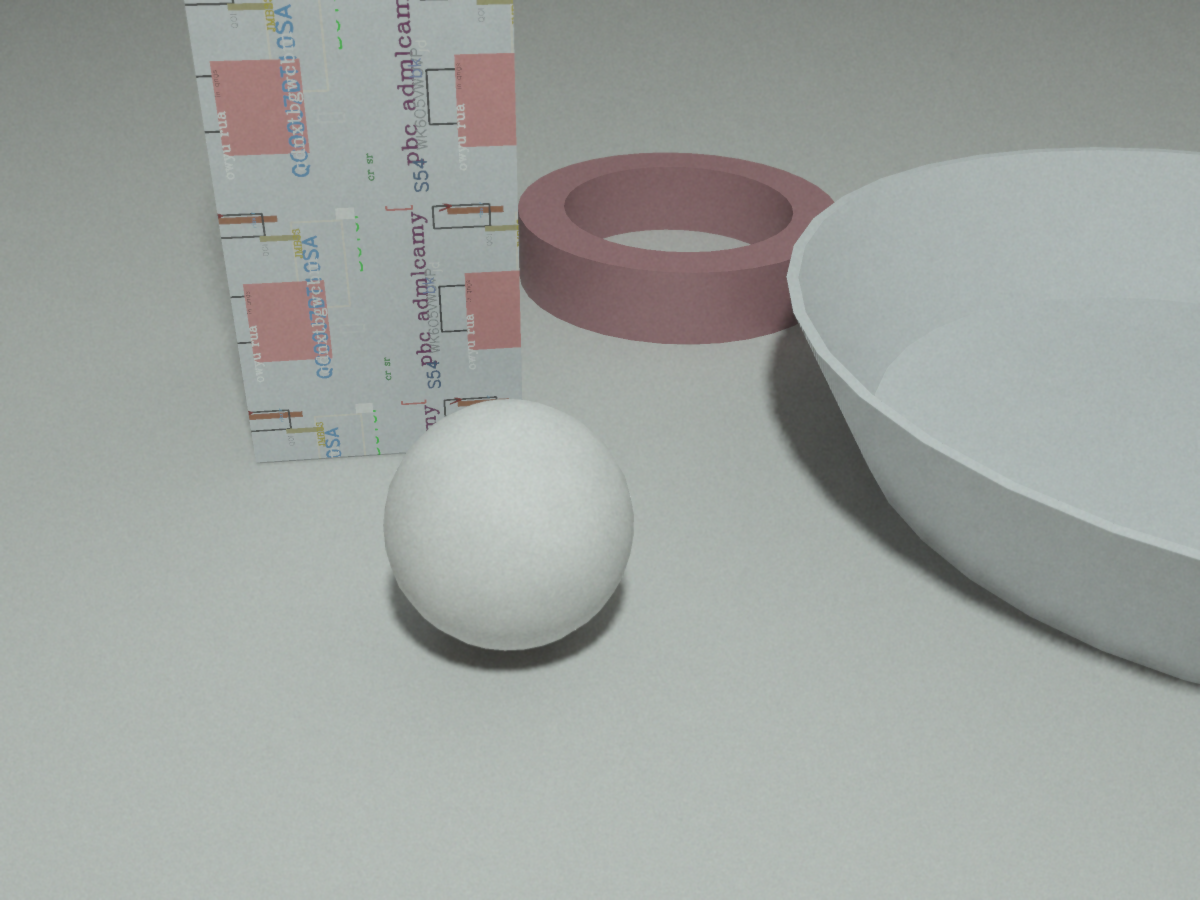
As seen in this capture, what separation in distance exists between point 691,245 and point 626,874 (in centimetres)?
27.9

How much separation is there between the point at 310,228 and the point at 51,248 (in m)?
0.194

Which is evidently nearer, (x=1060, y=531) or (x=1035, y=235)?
(x=1060, y=531)

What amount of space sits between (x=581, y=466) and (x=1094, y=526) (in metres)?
0.097

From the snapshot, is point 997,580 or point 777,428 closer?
point 997,580

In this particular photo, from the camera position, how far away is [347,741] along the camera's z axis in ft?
0.818

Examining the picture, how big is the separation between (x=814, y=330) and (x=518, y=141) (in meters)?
0.283

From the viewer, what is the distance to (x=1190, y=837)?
9.12 inches

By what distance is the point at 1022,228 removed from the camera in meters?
0.411

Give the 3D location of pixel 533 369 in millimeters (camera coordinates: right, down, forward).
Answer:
(-20, -24, 378)

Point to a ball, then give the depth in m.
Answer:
(508, 524), 0.241 m

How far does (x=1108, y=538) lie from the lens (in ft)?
0.777

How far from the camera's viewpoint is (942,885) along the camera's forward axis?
0.222 m

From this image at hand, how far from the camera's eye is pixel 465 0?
278 mm

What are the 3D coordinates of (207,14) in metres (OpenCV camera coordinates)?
(-0.084, -0.093, 0.272)

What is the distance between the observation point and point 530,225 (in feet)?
1.343

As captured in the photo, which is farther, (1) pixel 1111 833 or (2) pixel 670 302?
(2) pixel 670 302

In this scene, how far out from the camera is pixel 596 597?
25.5 centimetres
